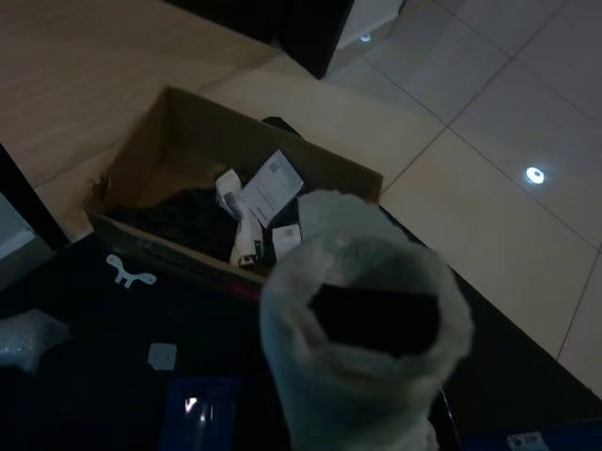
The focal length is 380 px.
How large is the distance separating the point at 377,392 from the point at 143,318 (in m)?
0.551

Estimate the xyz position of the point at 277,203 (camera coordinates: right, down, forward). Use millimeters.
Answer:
(-43, -40, 662)

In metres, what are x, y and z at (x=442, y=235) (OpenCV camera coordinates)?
(0.313, 0.020, 0.834)

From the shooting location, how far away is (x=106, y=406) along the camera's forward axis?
1.711 feet

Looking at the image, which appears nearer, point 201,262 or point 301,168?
point 201,262

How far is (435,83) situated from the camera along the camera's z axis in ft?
3.498

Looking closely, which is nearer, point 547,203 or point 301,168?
point 301,168

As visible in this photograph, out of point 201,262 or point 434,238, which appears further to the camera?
point 434,238

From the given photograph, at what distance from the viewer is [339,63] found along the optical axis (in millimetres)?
975

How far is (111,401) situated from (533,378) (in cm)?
73.9

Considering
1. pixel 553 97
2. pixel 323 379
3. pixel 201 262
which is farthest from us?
pixel 553 97

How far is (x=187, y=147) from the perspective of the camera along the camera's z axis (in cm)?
72.3

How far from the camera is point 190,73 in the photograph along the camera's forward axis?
862 mm

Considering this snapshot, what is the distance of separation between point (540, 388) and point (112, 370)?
75.3 cm

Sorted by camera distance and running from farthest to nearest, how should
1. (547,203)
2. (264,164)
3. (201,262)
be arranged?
(547,203) > (264,164) > (201,262)

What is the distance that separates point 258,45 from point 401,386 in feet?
3.300

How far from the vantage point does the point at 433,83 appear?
1.061m

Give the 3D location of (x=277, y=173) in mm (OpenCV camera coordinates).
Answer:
(-41, -92, 657)

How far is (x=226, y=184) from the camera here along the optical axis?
645 mm

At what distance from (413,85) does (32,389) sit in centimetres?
105.2

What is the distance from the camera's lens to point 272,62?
94.6 cm

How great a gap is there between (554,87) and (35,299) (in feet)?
4.874

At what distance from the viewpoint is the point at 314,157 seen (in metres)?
0.644
